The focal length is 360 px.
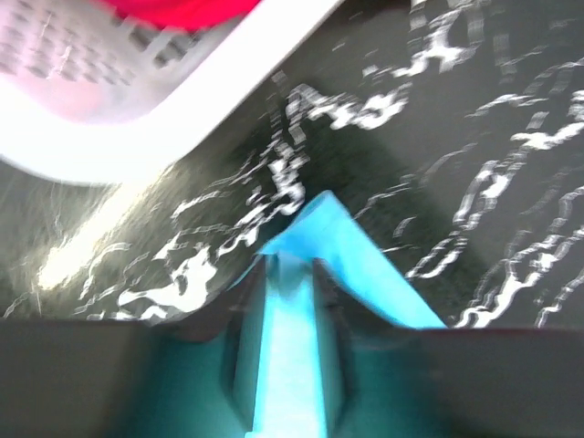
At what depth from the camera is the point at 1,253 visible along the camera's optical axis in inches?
7.49

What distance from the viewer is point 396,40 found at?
0.657 ft

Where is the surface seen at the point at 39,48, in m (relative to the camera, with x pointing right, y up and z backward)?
(-0.091, 0.062, -0.127)

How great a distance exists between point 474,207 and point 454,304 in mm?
65

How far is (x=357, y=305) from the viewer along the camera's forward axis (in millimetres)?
94

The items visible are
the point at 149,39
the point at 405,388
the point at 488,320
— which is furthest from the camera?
the point at 488,320

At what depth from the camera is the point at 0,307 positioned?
0.640 ft

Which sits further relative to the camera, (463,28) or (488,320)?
(488,320)

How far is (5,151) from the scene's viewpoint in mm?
90

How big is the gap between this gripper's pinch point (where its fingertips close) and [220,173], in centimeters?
7.9

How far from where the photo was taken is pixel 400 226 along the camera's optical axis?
0.219m

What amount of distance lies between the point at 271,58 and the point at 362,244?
14.2cm

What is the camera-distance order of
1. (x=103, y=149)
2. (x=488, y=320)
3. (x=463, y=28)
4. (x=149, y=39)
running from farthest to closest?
(x=488, y=320)
(x=463, y=28)
(x=149, y=39)
(x=103, y=149)

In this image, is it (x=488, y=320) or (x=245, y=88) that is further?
(x=488, y=320)

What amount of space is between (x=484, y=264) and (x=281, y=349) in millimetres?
142

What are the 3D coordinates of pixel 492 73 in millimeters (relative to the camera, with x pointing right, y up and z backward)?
(119, 89, -211)

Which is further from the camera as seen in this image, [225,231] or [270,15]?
[225,231]

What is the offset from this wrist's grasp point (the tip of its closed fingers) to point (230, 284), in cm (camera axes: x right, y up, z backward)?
(-3.5, -1.7, -6.1)

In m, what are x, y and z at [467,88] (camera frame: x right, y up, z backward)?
(0.104, 0.080, -0.211)

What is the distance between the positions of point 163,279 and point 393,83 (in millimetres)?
174

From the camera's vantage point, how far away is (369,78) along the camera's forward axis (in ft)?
0.662

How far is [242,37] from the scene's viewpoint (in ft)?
0.307

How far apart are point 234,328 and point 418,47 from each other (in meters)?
0.195

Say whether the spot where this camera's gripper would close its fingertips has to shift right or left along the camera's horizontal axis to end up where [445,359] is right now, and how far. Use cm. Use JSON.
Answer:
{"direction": "right", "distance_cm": 1.6}

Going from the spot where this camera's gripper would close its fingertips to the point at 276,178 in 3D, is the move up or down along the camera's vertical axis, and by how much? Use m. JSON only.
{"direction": "up", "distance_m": 0.044}

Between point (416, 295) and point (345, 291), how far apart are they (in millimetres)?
143

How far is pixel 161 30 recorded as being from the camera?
0.584 feet
